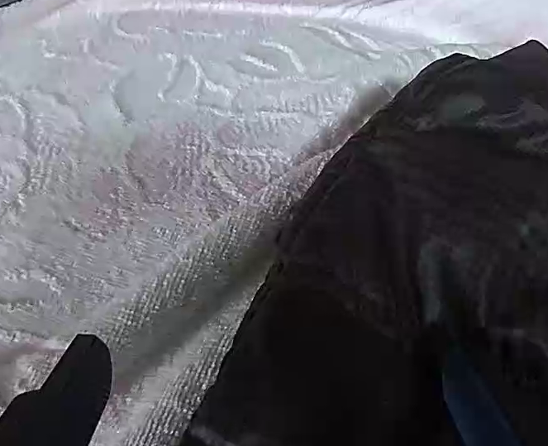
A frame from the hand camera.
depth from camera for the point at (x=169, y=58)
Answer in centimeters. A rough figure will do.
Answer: 27 centimeters
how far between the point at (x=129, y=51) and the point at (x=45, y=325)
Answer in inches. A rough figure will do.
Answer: 7 inches
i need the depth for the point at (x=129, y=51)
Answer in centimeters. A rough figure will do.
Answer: 27 centimeters
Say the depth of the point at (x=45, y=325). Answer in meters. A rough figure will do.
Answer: 0.16 meters
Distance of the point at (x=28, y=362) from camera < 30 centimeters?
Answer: yes
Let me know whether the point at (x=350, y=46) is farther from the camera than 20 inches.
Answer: no
